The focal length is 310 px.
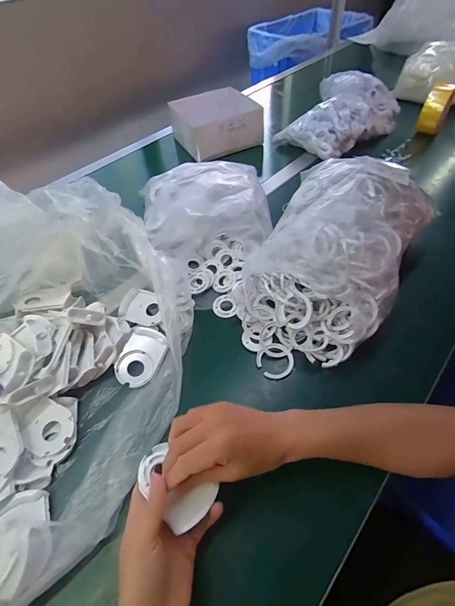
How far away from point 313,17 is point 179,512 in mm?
2488

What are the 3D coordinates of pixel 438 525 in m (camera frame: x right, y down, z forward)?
(0.354, 0.375, 0.527)

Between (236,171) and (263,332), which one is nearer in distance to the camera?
(263,332)

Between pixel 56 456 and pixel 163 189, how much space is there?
1.575ft

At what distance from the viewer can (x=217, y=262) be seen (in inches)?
22.34

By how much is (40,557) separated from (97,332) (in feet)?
0.858

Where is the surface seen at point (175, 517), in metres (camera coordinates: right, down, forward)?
(-0.049, 0.204, 0.299)

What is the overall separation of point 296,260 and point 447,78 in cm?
88.2

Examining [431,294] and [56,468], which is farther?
[431,294]

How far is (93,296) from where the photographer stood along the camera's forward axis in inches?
21.56

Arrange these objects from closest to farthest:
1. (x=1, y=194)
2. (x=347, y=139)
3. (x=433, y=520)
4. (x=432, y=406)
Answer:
(x=432, y=406) < (x=1, y=194) < (x=433, y=520) < (x=347, y=139)

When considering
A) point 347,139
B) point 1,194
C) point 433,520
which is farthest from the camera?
point 347,139

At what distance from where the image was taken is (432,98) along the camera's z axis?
2.573ft

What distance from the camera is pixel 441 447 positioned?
1.043 feet

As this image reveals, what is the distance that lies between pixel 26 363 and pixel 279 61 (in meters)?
1.925

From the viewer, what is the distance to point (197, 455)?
0.922 feet

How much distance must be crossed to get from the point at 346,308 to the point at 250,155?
0.641 m

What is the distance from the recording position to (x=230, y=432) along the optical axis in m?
0.285

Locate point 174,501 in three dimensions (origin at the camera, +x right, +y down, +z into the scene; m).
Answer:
(-0.052, 0.193, 0.305)

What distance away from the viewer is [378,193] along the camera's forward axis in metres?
0.467

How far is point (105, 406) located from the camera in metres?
0.426

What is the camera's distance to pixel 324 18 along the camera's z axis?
181.5 cm

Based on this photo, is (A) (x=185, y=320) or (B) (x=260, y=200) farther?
(B) (x=260, y=200)
